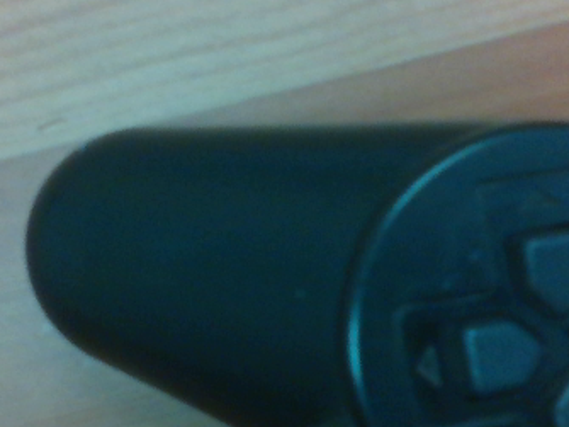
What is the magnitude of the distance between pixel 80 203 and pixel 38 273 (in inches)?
0.55

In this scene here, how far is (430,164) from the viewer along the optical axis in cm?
10.8

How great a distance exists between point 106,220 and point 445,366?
5.2 centimetres

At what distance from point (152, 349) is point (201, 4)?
2.15 inches

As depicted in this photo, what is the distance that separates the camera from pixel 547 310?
4.25 inches

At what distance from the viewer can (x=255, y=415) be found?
0.388ft

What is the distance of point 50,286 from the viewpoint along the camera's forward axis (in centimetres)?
14.4

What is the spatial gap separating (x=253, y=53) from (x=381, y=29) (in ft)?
0.06

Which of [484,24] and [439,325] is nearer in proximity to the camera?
[439,325]

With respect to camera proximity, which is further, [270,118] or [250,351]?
[270,118]

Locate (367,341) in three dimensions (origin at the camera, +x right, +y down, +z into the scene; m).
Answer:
(0.009, 0.013, 0.106)

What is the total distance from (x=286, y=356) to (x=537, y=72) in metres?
0.07

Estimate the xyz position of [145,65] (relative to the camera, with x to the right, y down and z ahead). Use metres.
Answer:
(-0.021, -0.022, 0.154)

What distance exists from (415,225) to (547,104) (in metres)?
0.06

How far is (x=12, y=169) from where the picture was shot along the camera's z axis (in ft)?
0.50

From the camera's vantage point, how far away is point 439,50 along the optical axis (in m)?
0.15

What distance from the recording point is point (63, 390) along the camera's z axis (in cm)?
15.2

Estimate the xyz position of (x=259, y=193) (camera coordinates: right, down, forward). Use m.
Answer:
(-0.003, -0.002, 0.121)

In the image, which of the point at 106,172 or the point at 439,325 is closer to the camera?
the point at 439,325

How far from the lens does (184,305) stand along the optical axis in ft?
0.40

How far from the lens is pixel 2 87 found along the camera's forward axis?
0.15 metres
